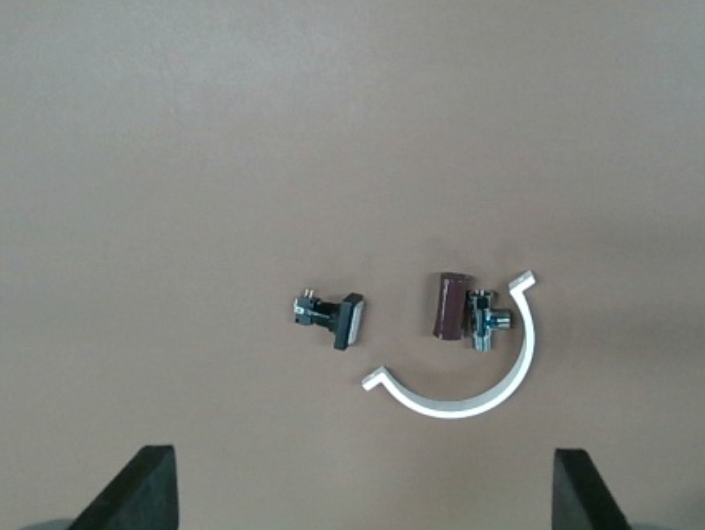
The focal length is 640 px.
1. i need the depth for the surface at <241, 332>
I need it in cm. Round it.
Roughly 66 cm.
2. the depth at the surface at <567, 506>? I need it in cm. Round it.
Roughly 14 cm.
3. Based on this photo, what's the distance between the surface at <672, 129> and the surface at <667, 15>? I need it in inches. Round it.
Roughly 4 in.
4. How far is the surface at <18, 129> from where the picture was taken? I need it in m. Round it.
Roughly 0.65 m.
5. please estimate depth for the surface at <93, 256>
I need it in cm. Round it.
Roughly 67 cm.
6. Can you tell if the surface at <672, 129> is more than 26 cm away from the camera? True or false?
True.
